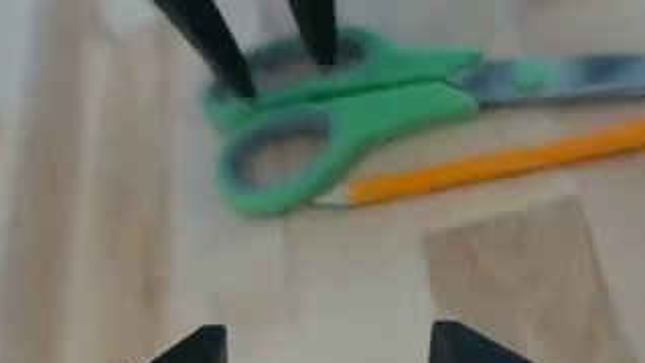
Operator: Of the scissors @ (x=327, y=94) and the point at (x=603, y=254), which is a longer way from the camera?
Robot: The scissors @ (x=327, y=94), by depth.
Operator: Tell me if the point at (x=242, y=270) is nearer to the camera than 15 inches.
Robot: Yep.
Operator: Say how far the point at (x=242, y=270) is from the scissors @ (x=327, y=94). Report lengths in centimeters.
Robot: Straight line: 6.9 centimeters.
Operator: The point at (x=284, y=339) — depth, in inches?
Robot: 8.0 inches, roughly.
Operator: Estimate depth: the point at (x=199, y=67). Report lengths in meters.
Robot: Maybe 0.280 meters.
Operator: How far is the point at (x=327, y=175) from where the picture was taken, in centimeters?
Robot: 22.2 centimeters, roughly.
